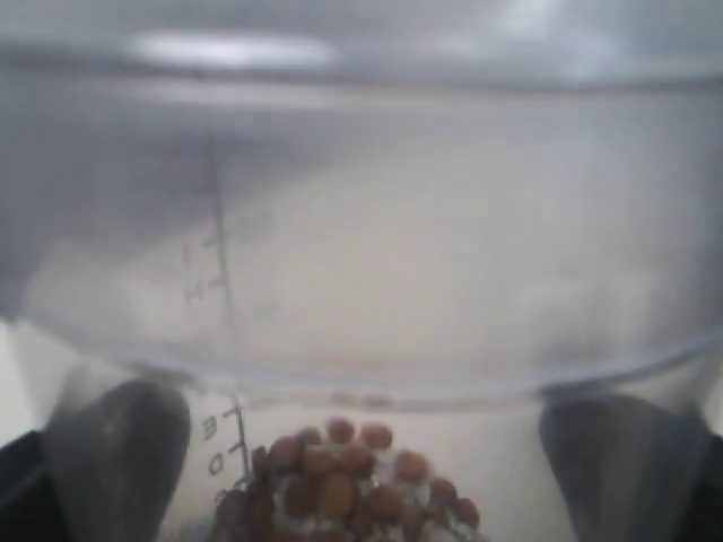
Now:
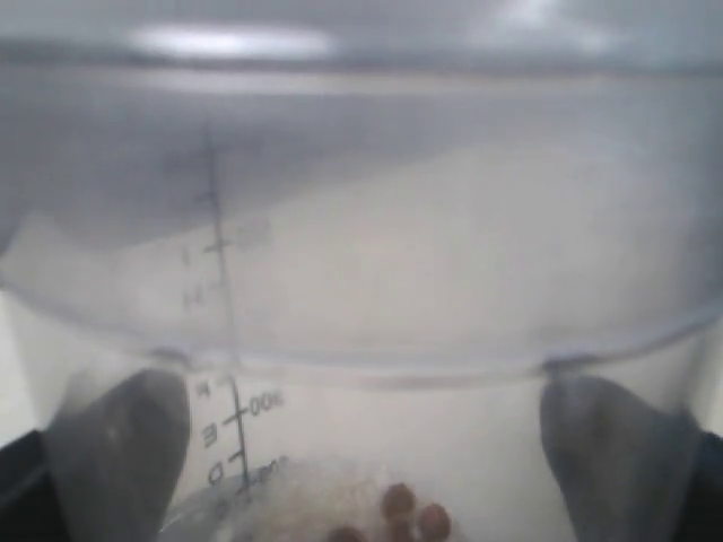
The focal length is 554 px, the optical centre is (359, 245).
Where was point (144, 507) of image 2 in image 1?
on the gripper
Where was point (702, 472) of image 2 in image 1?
on the gripper
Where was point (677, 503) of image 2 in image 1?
on the gripper
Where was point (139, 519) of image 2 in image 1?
on the gripper
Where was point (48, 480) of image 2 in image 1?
on the gripper
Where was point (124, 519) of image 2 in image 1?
on the gripper
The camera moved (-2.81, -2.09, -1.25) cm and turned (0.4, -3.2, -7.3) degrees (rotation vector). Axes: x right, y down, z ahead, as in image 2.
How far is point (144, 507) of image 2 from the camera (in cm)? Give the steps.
In image 1: it moves with the camera, so can't triangulate
Depth by eye ≈ 9.9 cm
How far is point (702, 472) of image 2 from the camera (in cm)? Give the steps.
In image 1: it moves with the camera, so can't triangulate
Depth by eye ≈ 7.2 cm
